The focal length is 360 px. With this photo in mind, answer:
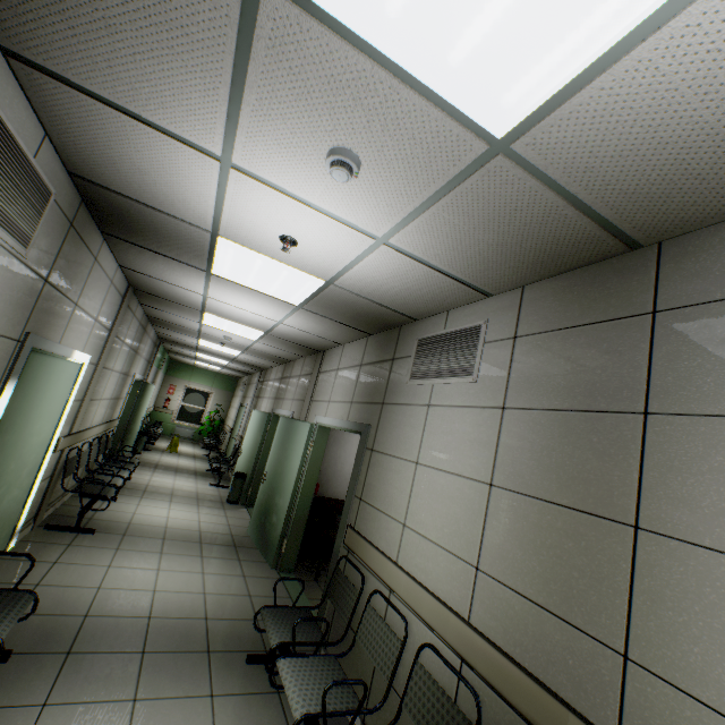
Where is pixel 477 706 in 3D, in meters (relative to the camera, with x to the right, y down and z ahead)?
(0.56, 1.69, 1.78)

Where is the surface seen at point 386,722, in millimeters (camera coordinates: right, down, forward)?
(162, 2391, 2410)

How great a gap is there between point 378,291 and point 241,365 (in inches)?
360

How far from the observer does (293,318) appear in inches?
185

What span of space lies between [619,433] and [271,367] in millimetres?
9256

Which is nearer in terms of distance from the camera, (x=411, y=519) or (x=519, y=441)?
(x=519, y=441)

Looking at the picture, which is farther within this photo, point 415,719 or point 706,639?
point 415,719

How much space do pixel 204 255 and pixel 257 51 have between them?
2.30 meters

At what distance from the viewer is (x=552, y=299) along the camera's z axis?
2264 millimetres

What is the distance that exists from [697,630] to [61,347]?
4658 millimetres

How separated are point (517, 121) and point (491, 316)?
1530 millimetres

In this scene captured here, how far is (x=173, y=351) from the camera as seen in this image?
12.4 meters

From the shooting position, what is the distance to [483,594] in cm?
206

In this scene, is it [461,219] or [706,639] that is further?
[461,219]

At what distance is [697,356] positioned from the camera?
1.51 m

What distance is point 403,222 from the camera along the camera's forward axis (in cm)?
214

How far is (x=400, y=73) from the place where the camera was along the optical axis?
4.24ft

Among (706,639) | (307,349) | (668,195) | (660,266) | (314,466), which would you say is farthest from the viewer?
(307,349)

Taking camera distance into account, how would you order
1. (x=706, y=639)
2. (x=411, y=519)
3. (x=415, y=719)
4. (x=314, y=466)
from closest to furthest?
(x=706, y=639), (x=415, y=719), (x=411, y=519), (x=314, y=466)

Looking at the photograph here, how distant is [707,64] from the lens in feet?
3.41

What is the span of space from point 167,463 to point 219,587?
7.26 metres

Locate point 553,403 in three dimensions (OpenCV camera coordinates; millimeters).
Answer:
(1072, 232, 2035)

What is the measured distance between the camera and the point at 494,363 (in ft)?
8.34
